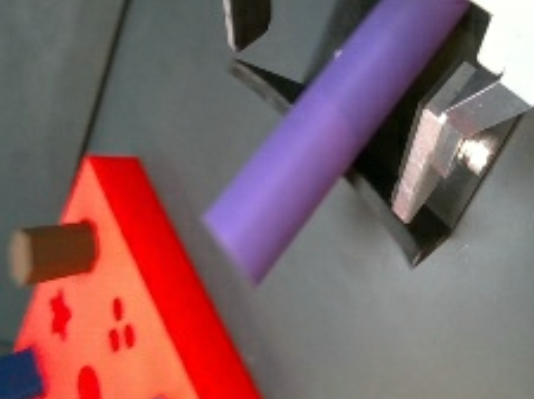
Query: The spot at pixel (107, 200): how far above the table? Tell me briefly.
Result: Measured up from the table, the spot at pixel (107, 200) is at 1.9 inches.
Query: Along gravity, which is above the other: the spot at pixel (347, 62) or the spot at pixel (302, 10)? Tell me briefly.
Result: The one that's higher is the spot at pixel (347, 62).
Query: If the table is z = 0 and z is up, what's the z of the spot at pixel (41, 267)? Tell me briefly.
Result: Measured up from the table, the spot at pixel (41, 267) is at 3.6 inches.
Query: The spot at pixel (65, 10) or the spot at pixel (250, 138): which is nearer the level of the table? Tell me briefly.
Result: The one that's lower is the spot at pixel (250, 138).
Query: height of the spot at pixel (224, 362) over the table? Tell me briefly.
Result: Measured up from the table, the spot at pixel (224, 362) is at 0.6 inches.
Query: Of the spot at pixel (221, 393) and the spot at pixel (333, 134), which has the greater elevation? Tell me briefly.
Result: The one that's higher is the spot at pixel (333, 134).
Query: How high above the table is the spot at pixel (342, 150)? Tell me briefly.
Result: Measured up from the table, the spot at pixel (342, 150) is at 3.1 inches.
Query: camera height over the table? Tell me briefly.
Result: The camera is 8.9 inches above the table.
